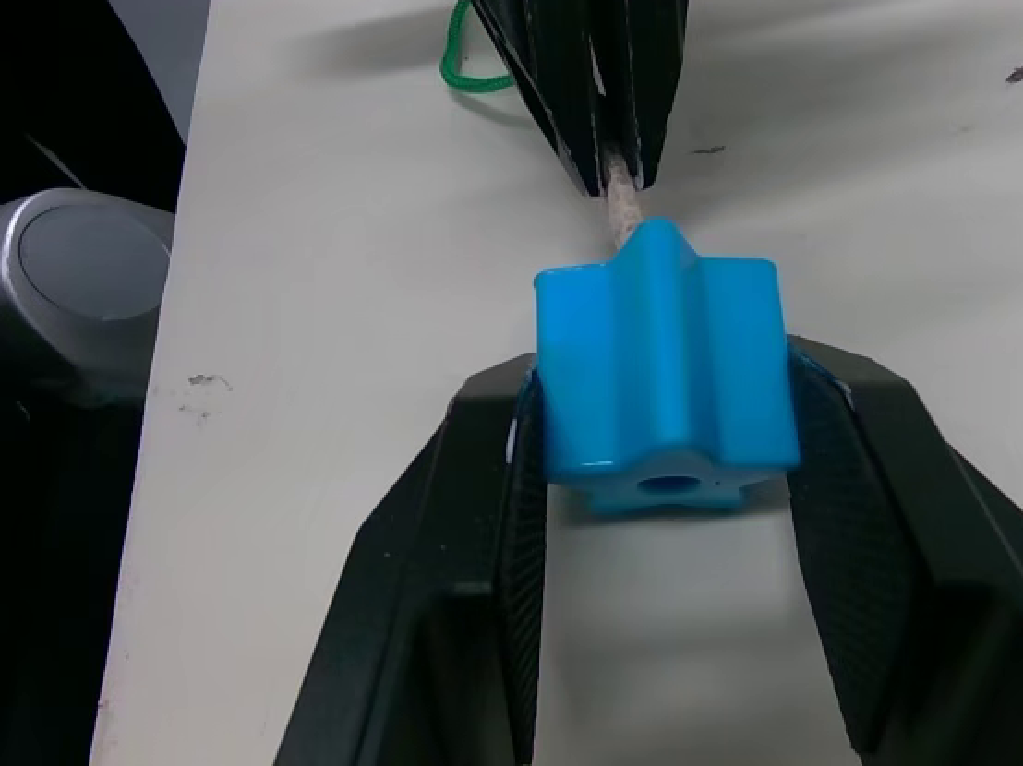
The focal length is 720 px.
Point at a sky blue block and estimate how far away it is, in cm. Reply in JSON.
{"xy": [663, 381], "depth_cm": 7.6}
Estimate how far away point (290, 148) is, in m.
0.13
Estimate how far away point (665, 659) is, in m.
0.08
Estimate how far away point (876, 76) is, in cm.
12.7
